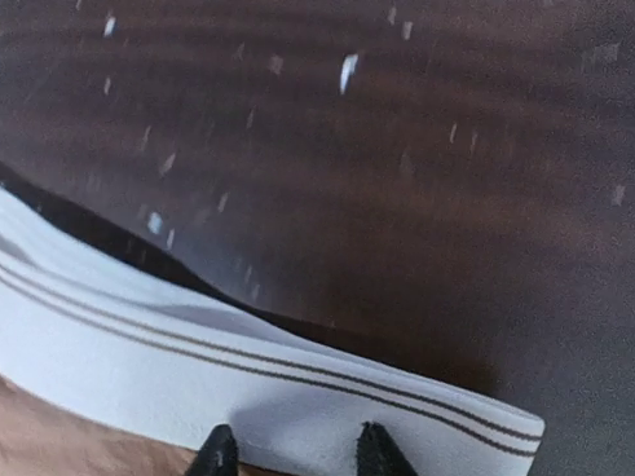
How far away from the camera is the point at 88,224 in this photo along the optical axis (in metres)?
0.098

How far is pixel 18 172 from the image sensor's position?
0.098 m

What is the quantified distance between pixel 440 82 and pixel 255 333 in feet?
0.229

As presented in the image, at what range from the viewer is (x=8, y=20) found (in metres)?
0.095

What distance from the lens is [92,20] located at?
9.3 centimetres

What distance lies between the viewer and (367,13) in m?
0.089

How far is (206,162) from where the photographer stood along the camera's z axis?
0.095 metres

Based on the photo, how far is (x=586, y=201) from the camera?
0.090 meters

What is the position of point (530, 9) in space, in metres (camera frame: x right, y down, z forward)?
(0.052, -0.053, 0.087)

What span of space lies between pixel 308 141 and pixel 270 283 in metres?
0.032

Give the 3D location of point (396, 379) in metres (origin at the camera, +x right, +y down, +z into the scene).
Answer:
(0.018, 0.032, 0.097)

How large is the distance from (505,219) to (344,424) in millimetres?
61

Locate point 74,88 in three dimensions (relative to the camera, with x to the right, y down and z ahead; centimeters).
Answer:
(-6.2, -3.7, 9.5)

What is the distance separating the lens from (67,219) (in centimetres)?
9.8

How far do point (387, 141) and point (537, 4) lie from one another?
0.171 ft

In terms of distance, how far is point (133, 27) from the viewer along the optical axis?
93mm

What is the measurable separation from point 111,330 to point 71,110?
57mm
